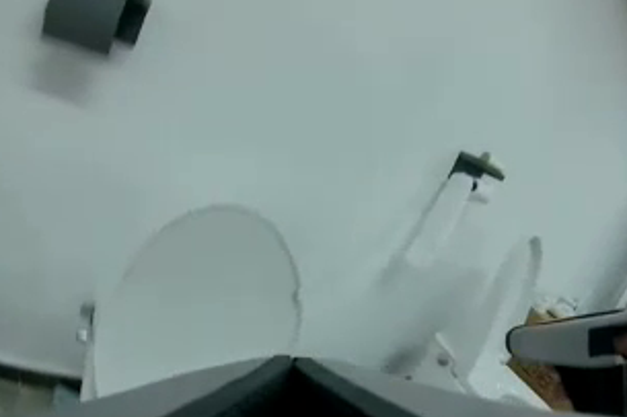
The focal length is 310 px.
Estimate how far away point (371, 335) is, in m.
1.102
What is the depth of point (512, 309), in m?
1.006
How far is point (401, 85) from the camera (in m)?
0.755
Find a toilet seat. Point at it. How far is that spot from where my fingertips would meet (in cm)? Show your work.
Where the fingertips would meet: at (309, 356), depth ≈ 11.0 cm
Toilet seat: at (210, 292), depth ≈ 48.5 cm
Ahead = object depth - fingertip depth = 48.5 - 11.0 = 37.5 cm
Right of the fingertips ≈ -13.4 cm
Down from the fingertips ≈ 7.4 cm
Distance = sqrt(ahead^2 + right^2 + down^2) = sqrt(37.5^2 + (-13.4)^2 + 7.4^2) = 40.5 cm
